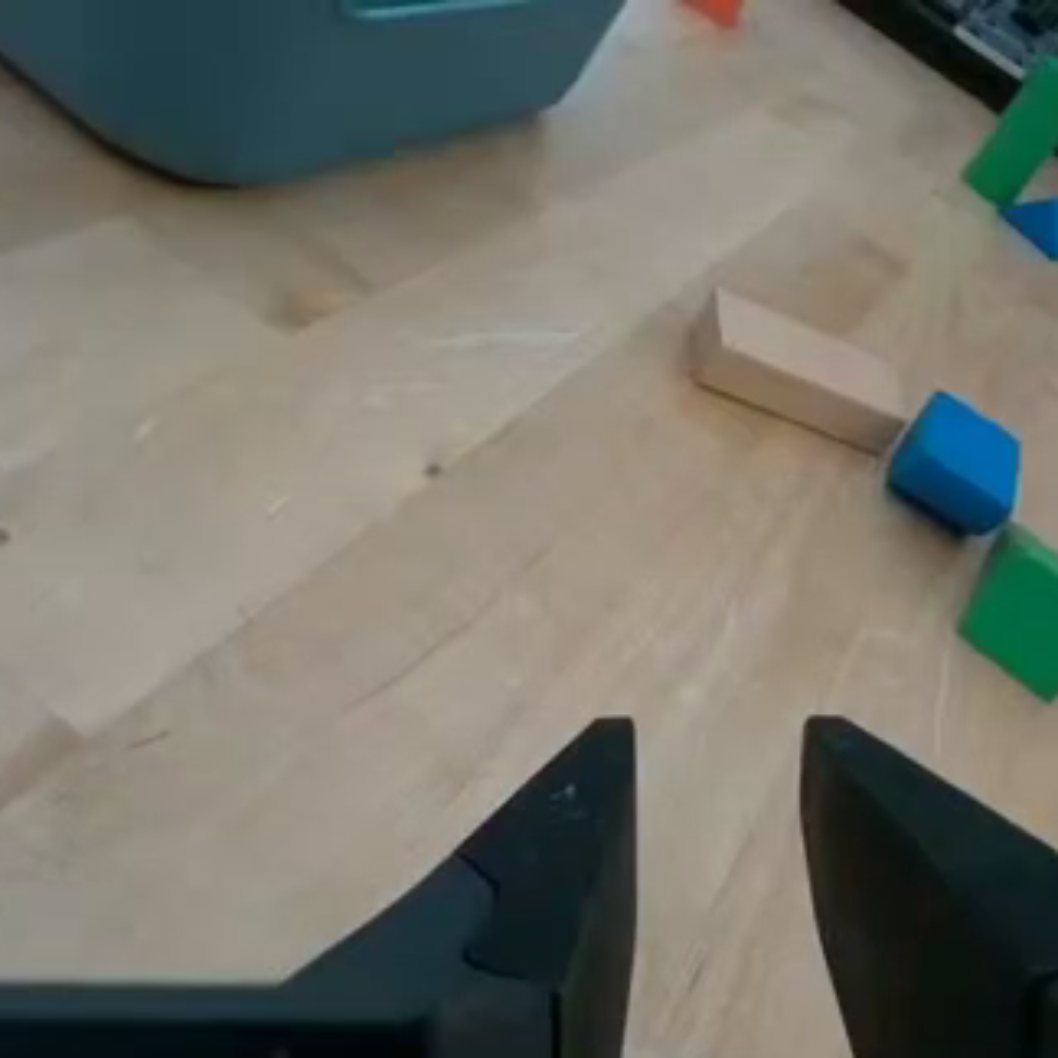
### The green bar-shaped block at <1049, 102> is the destination. Which way should the tan wooden block at <795, 373> be pushed: left or right?
Right

### Does the blue cube at <955, 458> measure less than 0.06m in width?
Yes

### Would getting the green bar-shaped block at <1049, 102> to the tan wooden block at <795, 373> involve moving it closer to the camera or farther from the camera?
Closer

### With the tan wooden block at <795, 373> as the goal, is the required motion of the blue cube at <955, 458> to the left or to the right in the image?
Left

